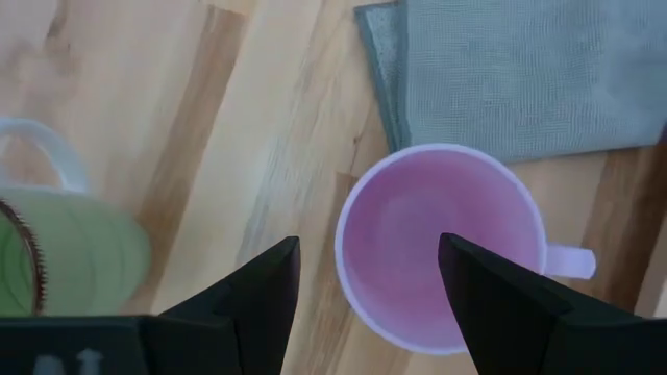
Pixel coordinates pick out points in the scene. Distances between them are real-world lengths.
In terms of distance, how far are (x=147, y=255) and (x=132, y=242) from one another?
0.085 ft

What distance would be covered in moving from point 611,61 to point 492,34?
0.255 ft

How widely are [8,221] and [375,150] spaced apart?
188 millimetres

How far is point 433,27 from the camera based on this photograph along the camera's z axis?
0.221m

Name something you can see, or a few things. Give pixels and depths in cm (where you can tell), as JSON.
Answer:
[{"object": "green mug", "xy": [64, 266], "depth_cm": 13.4}, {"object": "purple mug", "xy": [404, 240]}]

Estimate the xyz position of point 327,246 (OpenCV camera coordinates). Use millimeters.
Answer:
(-6, 38, 229)

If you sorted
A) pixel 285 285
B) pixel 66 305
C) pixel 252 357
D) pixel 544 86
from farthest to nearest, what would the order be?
pixel 544 86 > pixel 66 305 > pixel 285 285 > pixel 252 357

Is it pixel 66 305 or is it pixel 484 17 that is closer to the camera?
pixel 66 305

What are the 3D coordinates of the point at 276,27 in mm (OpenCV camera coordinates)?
(-42, -115, 236)

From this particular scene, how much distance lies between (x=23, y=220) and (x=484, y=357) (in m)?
0.164

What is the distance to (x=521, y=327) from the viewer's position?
0.217 feet

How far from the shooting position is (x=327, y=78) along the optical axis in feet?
0.769

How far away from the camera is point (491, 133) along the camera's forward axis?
0.713 feet

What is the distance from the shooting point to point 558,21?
8.77 inches

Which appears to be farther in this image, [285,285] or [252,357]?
[285,285]

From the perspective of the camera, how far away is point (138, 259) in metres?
0.201

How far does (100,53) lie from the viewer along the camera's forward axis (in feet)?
0.772

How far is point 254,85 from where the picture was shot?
0.234m
